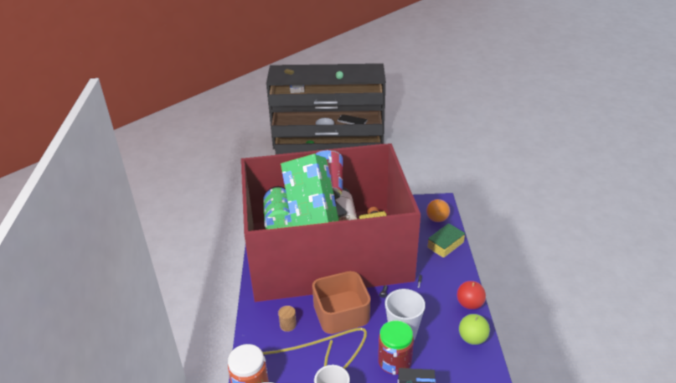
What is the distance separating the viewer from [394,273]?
147.3cm

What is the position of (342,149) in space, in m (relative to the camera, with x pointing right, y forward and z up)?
(0.011, 1.582, 0.110)

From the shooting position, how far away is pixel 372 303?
4.748 feet

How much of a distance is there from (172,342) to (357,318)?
1.010 meters

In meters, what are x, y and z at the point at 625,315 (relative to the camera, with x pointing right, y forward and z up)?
(1.202, 2.497, -0.519)

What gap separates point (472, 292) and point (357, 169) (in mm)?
458

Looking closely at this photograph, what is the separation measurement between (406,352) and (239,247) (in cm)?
174.1

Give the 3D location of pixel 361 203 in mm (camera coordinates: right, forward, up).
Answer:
(67, 1701, -33)

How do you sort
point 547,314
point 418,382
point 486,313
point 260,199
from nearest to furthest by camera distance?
point 418,382 → point 486,313 → point 260,199 → point 547,314

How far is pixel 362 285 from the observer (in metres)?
1.405

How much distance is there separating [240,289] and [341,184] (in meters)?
0.360

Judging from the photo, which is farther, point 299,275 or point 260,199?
point 260,199

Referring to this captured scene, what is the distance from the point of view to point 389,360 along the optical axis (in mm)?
1257

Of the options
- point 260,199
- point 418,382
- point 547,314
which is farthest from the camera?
point 547,314

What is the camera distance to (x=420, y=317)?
1.297 metres

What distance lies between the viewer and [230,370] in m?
1.190

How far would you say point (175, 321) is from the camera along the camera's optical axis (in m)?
2.524

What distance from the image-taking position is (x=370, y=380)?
4.189ft

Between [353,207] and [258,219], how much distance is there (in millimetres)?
294

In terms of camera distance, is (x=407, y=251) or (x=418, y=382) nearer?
(x=418, y=382)

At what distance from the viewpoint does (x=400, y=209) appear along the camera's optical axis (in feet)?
5.040

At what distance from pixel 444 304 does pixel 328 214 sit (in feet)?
1.168
